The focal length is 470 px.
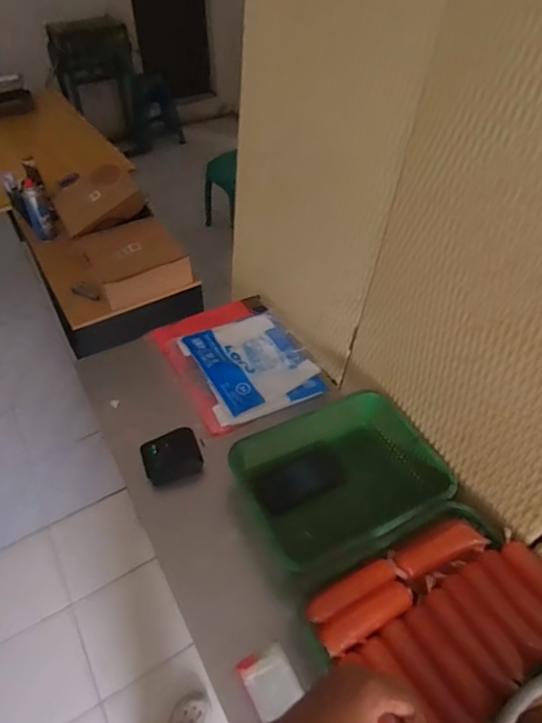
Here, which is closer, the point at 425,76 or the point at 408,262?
the point at 425,76

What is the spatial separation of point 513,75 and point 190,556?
848 millimetres

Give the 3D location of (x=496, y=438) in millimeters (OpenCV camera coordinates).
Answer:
(353, 121, 753)

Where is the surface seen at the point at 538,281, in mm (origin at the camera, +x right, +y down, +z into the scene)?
(339, -101, 614)

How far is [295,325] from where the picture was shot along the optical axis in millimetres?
1266

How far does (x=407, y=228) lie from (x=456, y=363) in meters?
0.242

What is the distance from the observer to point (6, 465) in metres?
1.826

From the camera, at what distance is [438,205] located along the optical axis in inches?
29.20

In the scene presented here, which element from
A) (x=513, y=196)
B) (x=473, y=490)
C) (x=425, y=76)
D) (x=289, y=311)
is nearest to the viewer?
(x=513, y=196)

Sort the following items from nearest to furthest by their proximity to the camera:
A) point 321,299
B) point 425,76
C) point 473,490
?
point 425,76 → point 473,490 → point 321,299

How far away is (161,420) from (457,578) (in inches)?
24.48

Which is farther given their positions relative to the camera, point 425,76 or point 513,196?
point 425,76

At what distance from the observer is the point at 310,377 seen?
3.460 feet

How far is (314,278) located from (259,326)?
0.185 metres

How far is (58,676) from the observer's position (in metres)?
1.361

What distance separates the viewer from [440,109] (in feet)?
2.269

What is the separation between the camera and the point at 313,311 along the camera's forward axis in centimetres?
117.7

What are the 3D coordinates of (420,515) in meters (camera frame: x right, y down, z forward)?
(0.246, 0.254, 0.787)

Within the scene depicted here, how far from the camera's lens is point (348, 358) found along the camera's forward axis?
1.104 meters

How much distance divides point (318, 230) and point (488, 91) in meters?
0.479

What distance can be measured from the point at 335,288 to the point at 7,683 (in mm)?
1475

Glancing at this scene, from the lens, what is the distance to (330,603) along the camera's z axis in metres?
0.672

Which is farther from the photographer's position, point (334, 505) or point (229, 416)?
point (229, 416)
